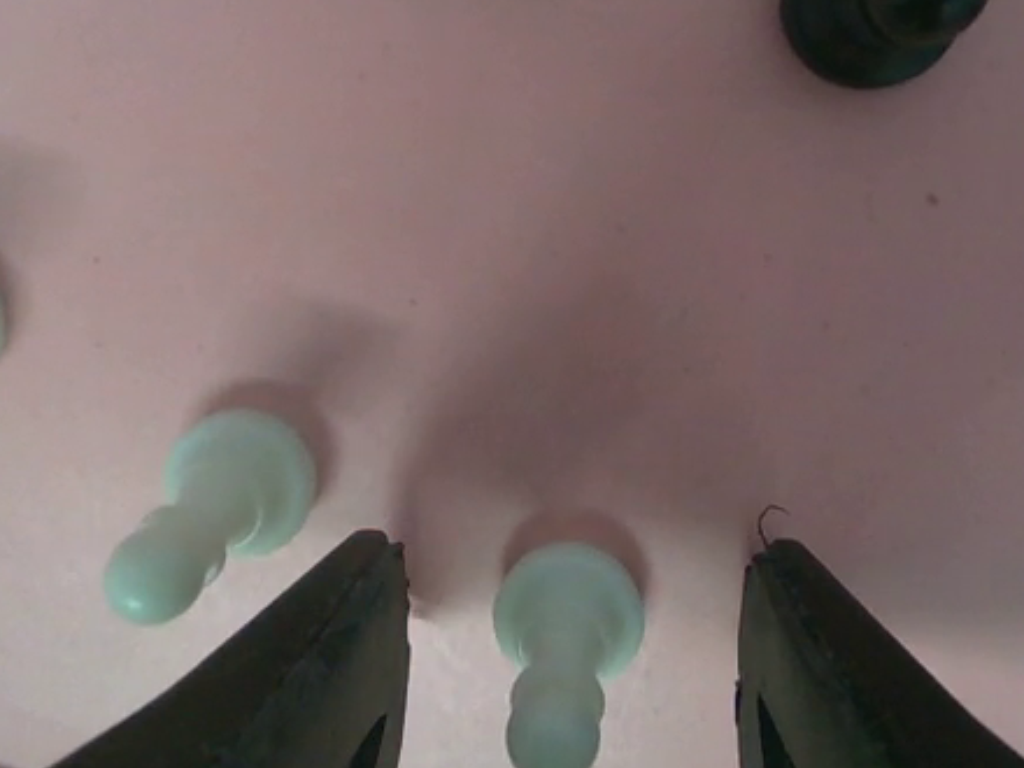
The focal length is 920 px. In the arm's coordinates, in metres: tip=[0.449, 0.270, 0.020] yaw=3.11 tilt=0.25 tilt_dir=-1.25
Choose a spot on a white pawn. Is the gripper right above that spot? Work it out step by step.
White pawn: pixel (569, 638)
Spot straight below the gripper: (581, 587)
Gap right in the picture ≈ -0.001 m
Gap up in the picture ≈ -0.001 m
Picture right, in the arm's axes = (cos(yaw), sin(yaw)) = (cos(3.11), sin(3.11)) = (-1.000, 0.032)
Picture up, in the arm's axes = (-sin(yaw), cos(yaw)) = (-0.032, -1.000)
Move = gap right · picture right + gap up · picture up = -0.001 · (-1.000, 0.032) + (-0.001) · (-0.032, -1.000) = (0.001, 0.001) m
Target = tip + move = (0.449, 0.270) + (0.001, 0.001) = (0.450, 0.271) m
Length of the move = √(0.001² + 0.001²) = 0.001 m
Lined up (within 0.02 m)? 0.001 < 0.02, so yes
